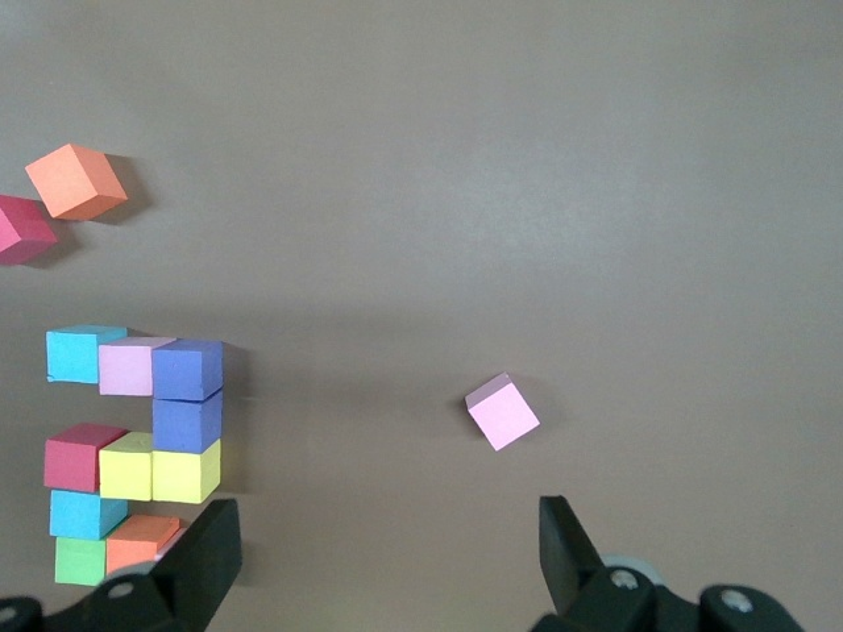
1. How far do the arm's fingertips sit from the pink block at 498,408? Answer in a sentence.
Measured at the fingertips, my distance to the pink block at 498,408 is 42.7 centimeters.
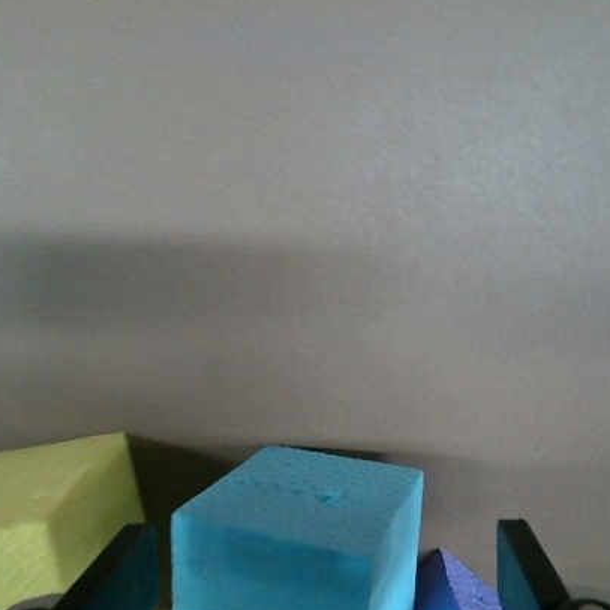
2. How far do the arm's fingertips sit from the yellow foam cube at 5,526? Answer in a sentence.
Measured at the fingertips, my distance to the yellow foam cube at 5,526 is 8.5 centimeters.
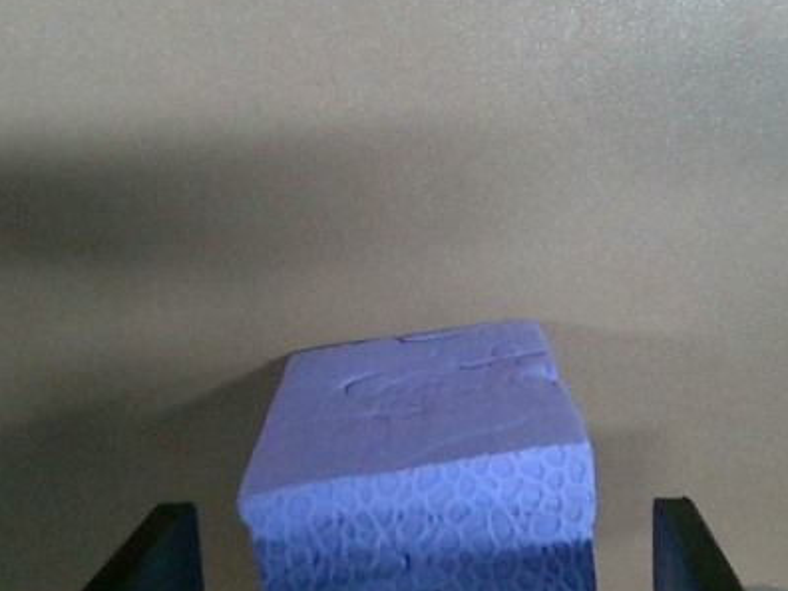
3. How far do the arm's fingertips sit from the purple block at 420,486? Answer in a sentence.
Measured at the fingertips, my distance to the purple block at 420,486 is 4.6 centimeters.
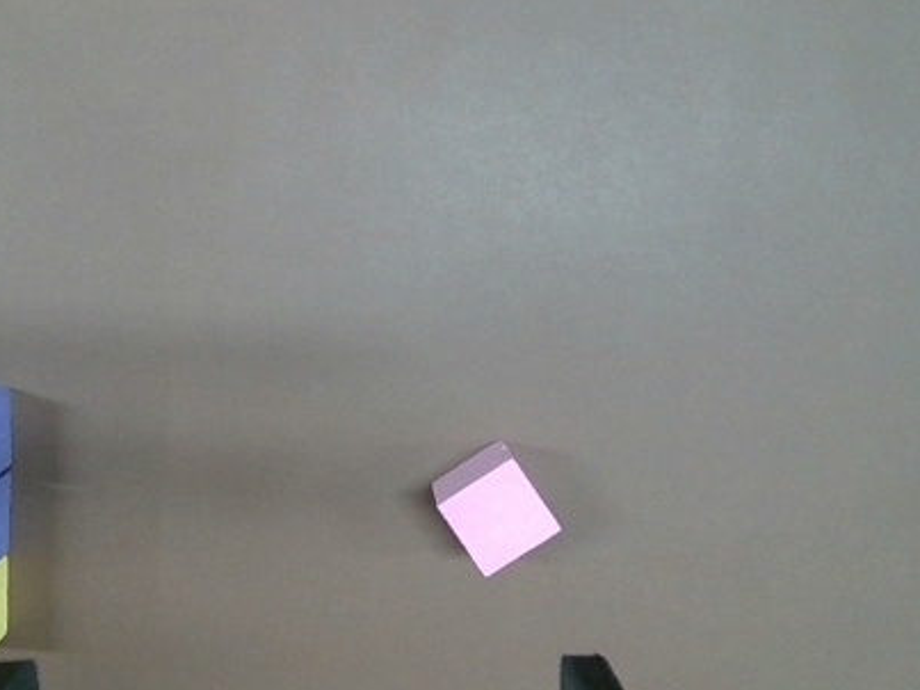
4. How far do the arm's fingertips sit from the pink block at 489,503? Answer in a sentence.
Measured at the fingertips, my distance to the pink block at 489,503 is 42.7 centimeters.
